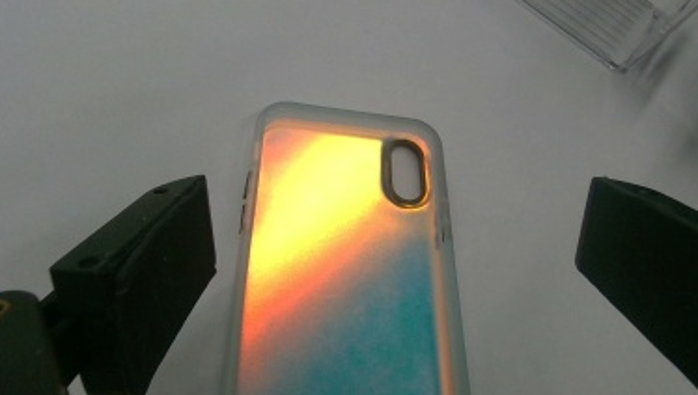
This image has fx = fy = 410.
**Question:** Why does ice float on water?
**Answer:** Ice floats because it is less dense than liquid water.

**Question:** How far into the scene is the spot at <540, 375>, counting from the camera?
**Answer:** About 0.142 metres.

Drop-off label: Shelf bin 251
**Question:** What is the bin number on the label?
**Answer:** Bin 251

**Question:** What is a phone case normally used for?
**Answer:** It protects a phone from scratches and drops.

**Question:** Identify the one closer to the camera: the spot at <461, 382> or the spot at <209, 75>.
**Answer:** The spot at <461, 382>.

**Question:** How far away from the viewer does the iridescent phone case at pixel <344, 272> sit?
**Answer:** About 0.142 metres.

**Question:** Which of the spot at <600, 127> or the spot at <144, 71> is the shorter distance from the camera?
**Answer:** The spot at <144, 71>.

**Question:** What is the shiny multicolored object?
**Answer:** A phone case

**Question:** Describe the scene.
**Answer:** A phone case with shifting yellow, orange and teal colors lies on a plain pale surface. Two dark gripper fingers reach in from the left and right sides. Part of a clear plastic object is visible in the top right corner.

